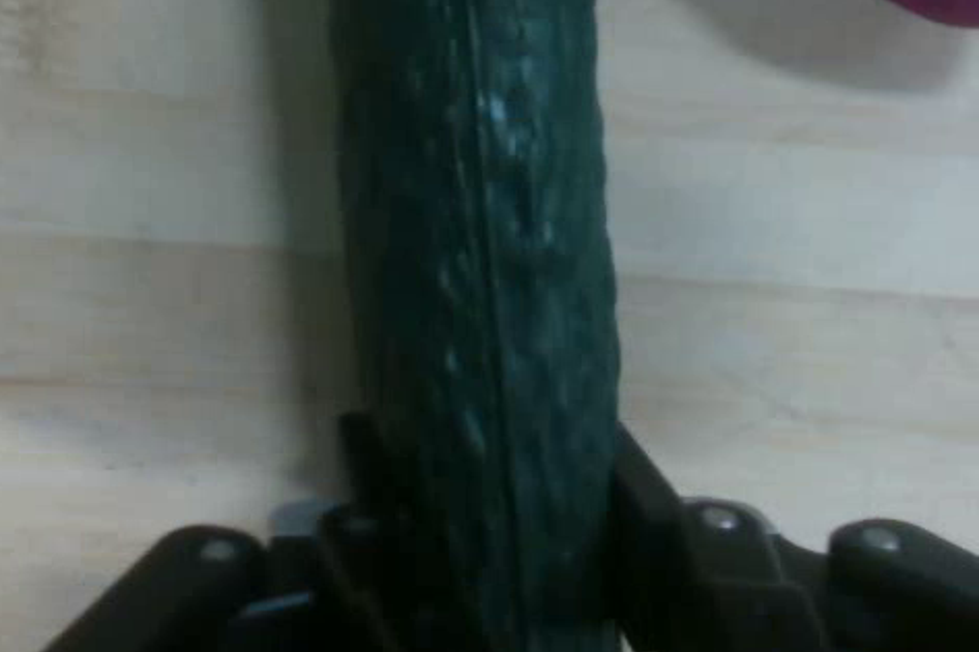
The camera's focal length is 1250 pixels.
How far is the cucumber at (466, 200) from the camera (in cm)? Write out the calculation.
Physical span ≈ 3.2 cm
Opposite edges: (344, 206), (603, 194)
Apparent span = √((603 - 344)² + (206 - 194)²) = 259 px
Depth = focal length · physical span / apparent span = 1250 · 3.2 / 259 = 15.4 cm
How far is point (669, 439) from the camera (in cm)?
20.7
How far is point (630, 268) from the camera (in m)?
0.21
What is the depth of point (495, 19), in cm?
14.3
